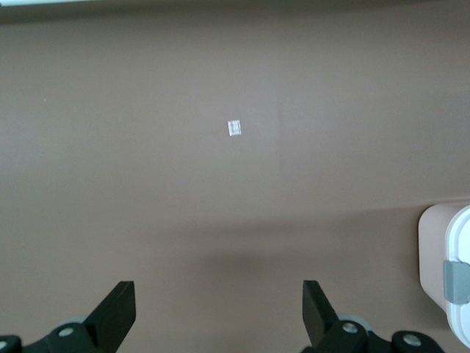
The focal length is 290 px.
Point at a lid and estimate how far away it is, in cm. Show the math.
Location: (457, 264)
Edges: (457, 214), (457, 336)
Size in the image = 336 − 214 = 122 px
Real size ≈ 19.3 cm
Depth = focal length × real size ÷ size in the image = 290 × 19.3 ÷ 122 = 45.9 cm
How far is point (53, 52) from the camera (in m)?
0.568
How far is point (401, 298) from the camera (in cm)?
57.1
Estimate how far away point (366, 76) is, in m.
0.538
